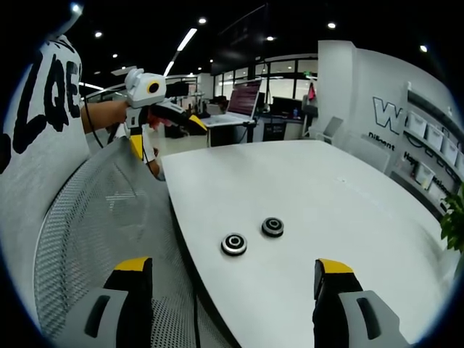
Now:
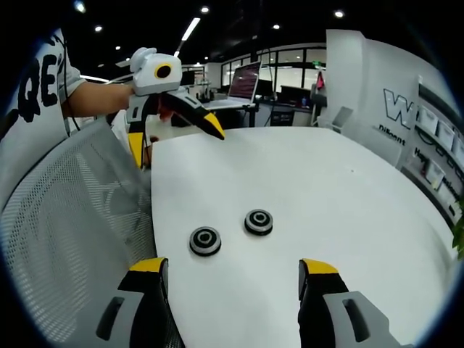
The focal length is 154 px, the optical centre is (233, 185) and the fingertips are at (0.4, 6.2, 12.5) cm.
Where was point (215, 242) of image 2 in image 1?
[243, 244]
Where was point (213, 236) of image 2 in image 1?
[241, 240]
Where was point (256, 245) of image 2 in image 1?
[272, 246]
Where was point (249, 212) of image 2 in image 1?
[265, 220]
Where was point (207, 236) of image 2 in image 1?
[236, 240]
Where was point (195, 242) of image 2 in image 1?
[227, 244]
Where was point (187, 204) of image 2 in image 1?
[209, 213]
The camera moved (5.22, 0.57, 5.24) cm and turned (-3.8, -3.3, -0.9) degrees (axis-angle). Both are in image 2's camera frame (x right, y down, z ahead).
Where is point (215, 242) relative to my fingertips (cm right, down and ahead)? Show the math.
Match in image 1: (243, 244)
Lens distortion: small
Without the rotation = (243, 244) rotated by (3.8, 3.3, 0.9) degrees = (251, 233)
Parallax in x = 251 - 215 = 36 px
Pixels from centre = 251 - 233 = 18 px
Depth = (focal length · move right - pixels from centre · move ahead) / parallax = (154 · 5.22 - 18 · 5.24) / 36 = (803.88 - 94.32) / 36 = 709.56 / 36 = 19.7 cm
Right of the camera ≈ -2.4 cm
Down from the camera ≈ 7.6 cm
Offset = (right, down, depth) - fingertips = (-2.4, 7.6, 19.7) - (0.4, 6.2, 12.5) = (-2.8, 1.4, 7.2) cm
Between the fingers? no
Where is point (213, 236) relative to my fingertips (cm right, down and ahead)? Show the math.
Match in image 1: (241, 240)
Lens distortion: small
Without the rotation = (241, 240) rotated by (3.8, 3.3, 0.9) degrees = (249, 229)
Parallax in x = 249 - 213 = 36 px
Pixels from centre = 249 - 233 = 16 px
Depth = (focal length · move right - pixels from centre · move ahead) / parallax = (154 · 5.22 - 16 · 5.24) / 36 = (803.88 - 83.84) / 36 = 720.04 / 36 = 20.0 cm
Right of the camera ≈ -2.7 cm
Down from the camera ≈ 6.9 cm
Offset = (right, down, depth) - fingertips = (-2.7, 6.9, 20.0) - (0.4, 6.2, 12.5) = (-3.1, 0.7, 7.5) cm
Between the fingers? no
